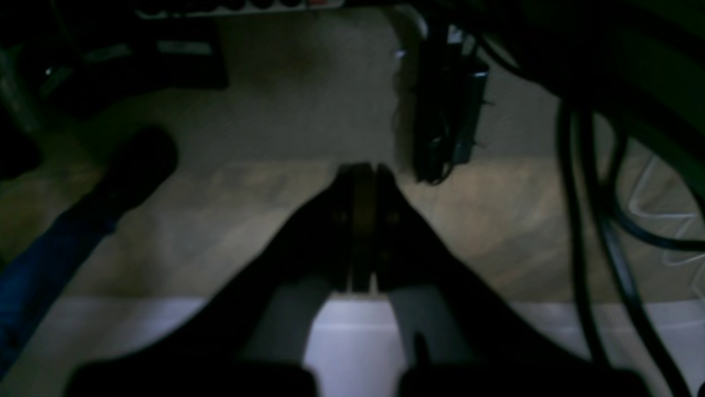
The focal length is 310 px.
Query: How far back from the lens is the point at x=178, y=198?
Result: 73.7 cm.
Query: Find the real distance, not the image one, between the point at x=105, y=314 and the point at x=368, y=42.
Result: approx 113.5 cm
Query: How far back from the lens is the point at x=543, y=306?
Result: 92.9 cm.
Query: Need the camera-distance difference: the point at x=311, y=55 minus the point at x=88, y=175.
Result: That's about -17.6 cm.
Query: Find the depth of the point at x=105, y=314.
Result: Maybe 98.0 cm.
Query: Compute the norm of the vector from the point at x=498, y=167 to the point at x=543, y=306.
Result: Best guess: 55.8 cm.
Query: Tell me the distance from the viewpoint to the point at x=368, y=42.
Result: Around 51.3 cm.
